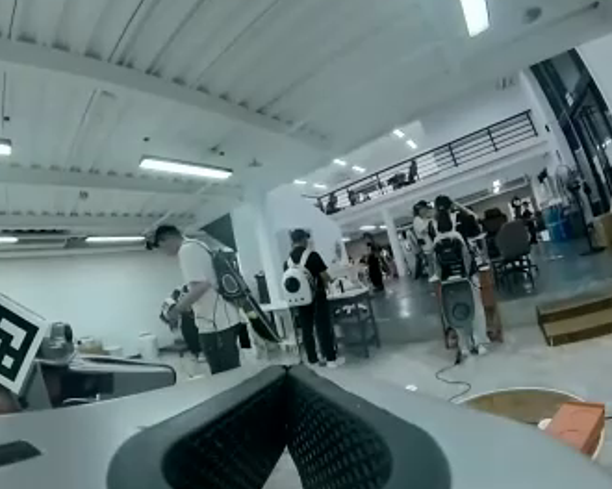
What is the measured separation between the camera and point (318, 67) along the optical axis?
2301 mm

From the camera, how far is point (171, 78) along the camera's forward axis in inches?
77.10

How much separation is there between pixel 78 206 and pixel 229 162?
2.679 meters

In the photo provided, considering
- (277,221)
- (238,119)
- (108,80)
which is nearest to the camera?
(108,80)

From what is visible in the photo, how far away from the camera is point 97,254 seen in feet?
14.668

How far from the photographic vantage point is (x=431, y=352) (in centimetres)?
278.5

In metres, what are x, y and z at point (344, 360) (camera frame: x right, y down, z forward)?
(0.463, 1.390, 3.244)

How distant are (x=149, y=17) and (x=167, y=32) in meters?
0.183

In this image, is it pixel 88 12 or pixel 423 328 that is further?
pixel 423 328

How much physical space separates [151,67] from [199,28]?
1.727ft

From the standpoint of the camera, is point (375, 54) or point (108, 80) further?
point (375, 54)

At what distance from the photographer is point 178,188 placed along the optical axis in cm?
402.7

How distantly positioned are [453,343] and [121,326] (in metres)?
5.315

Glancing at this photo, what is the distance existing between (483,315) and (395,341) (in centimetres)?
131.6

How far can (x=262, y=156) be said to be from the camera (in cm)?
386.5

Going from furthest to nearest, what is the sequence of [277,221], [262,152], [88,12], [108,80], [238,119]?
[277,221] → [262,152] → [238,119] → [108,80] → [88,12]

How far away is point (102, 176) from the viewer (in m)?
3.119

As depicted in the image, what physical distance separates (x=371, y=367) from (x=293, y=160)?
308.5 centimetres

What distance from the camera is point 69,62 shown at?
51.75 inches

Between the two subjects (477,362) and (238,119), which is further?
(238,119)

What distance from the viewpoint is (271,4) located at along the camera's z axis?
60.04 inches

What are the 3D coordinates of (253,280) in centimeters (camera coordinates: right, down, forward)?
(-93.4, 64.8, 490.5)

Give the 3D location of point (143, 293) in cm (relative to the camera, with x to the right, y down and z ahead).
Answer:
(-308.5, 97.3, 484.6)
